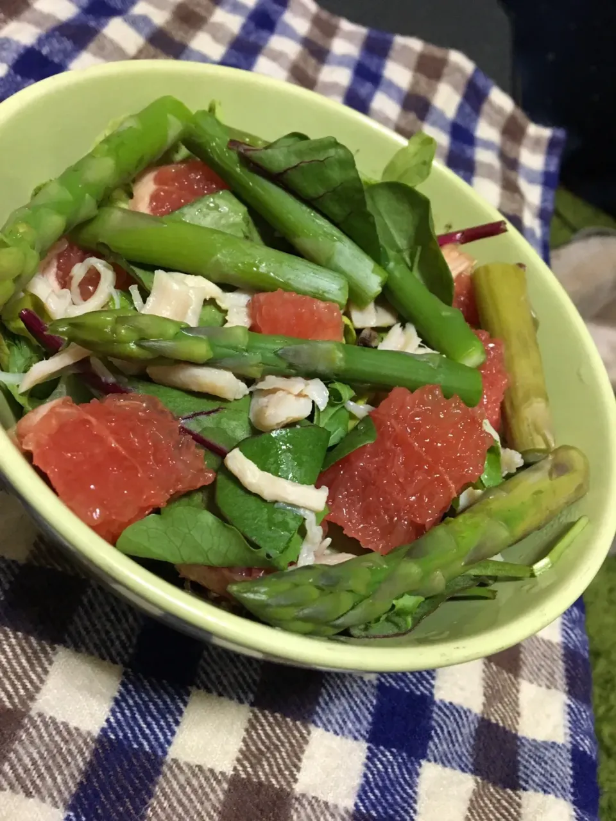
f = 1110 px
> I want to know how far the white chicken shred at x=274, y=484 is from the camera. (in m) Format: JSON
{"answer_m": 0.221}
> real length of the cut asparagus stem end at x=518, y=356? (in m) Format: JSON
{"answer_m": 0.050}
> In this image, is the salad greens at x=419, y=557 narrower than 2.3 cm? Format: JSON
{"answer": true}
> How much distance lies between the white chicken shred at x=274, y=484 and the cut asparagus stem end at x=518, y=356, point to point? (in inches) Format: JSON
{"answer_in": 3.4}
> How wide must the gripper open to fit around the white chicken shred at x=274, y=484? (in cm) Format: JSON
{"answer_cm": 0.5}
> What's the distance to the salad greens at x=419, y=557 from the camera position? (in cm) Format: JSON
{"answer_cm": 22.5}
